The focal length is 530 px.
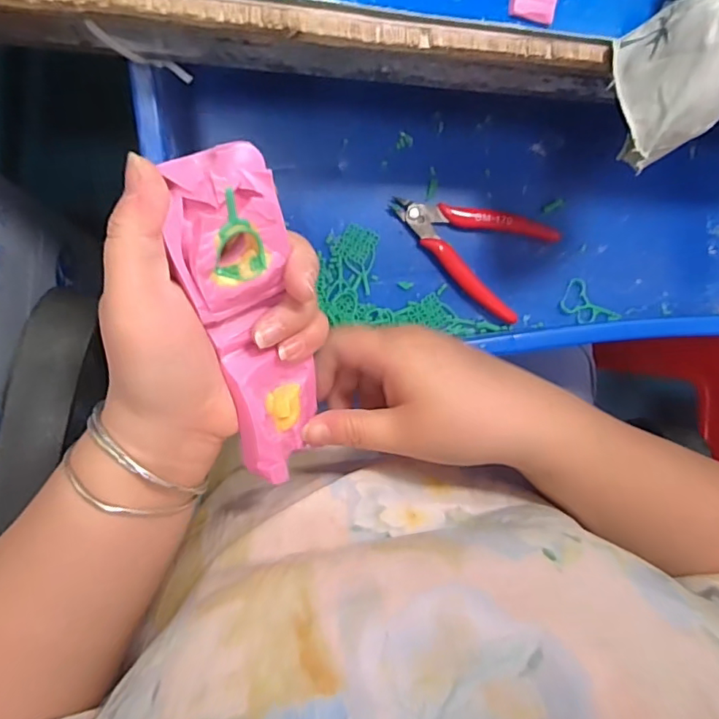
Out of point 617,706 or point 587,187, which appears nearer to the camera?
point 617,706

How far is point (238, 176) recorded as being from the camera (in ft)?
0.66

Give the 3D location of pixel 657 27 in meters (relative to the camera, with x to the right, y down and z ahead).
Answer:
(0.133, -0.149, 0.236)

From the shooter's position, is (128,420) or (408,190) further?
(408,190)

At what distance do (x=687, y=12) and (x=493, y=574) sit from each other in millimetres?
248

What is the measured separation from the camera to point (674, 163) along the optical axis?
0.40 m

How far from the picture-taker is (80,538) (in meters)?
0.22

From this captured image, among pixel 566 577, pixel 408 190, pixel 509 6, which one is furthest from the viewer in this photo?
pixel 408 190

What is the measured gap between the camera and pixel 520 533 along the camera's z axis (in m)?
0.24

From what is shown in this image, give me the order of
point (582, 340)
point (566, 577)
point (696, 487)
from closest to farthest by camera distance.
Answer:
point (566, 577) → point (696, 487) → point (582, 340)

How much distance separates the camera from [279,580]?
0.21 meters

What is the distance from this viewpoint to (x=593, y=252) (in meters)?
0.41

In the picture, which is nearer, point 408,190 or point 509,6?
point 509,6

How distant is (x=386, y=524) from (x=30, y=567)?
16.4cm

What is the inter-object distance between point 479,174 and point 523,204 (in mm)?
40

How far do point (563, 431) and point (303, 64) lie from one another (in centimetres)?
23.0

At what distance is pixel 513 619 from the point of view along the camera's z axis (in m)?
0.19

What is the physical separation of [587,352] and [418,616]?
35.8 cm

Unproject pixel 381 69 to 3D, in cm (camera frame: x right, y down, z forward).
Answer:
(1.1, -15.1, 27.4)

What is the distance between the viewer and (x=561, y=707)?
179 millimetres

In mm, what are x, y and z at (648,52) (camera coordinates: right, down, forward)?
(130, -139, 238)

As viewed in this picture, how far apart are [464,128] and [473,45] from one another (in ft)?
0.46

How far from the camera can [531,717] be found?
0.590 feet
